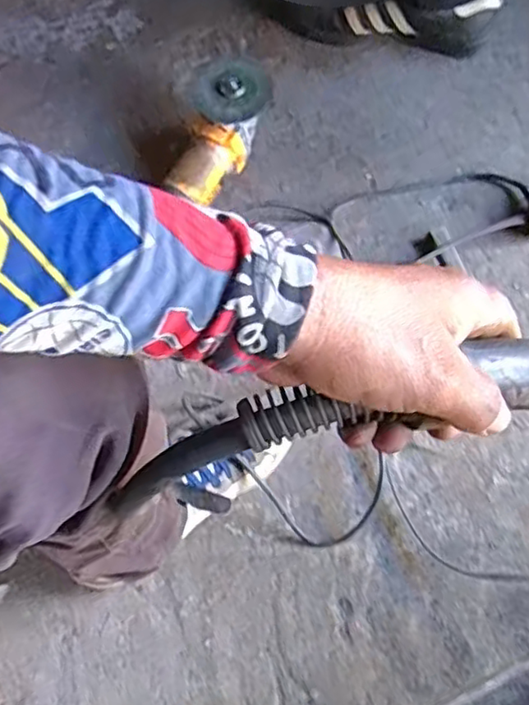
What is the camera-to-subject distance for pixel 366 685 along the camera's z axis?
24.46 inches

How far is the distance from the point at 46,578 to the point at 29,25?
2.670 ft

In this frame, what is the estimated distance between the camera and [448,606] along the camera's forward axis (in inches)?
25.70

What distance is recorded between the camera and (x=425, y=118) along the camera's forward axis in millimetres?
916

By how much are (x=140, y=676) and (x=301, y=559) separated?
21.2cm

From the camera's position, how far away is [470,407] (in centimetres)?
24.9

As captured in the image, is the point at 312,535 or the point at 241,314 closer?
the point at 241,314

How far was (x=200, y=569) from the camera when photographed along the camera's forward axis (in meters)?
0.679

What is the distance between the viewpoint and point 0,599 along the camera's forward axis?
0.672 m

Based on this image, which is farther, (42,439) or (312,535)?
(312,535)

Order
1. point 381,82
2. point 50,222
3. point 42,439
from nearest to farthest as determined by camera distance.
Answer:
point 50,222 < point 42,439 < point 381,82

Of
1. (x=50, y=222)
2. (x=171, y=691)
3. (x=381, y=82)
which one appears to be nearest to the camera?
(x=50, y=222)

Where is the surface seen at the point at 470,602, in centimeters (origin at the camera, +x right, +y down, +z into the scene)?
(22.5, 27.5, 65.3)

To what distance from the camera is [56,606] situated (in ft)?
2.208

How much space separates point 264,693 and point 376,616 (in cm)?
14.3

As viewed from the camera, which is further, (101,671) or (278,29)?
(278,29)

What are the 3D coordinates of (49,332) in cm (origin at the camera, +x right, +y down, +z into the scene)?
(-7.3, -0.5, 22.2)

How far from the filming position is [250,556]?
0.683 meters

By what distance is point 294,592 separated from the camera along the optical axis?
667 mm

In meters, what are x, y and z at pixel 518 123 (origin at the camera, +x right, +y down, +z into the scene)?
(0.352, -0.310, 0.902)

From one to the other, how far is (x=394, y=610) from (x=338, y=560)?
81mm

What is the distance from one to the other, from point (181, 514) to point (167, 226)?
414 millimetres

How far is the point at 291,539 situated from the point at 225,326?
1.685 ft
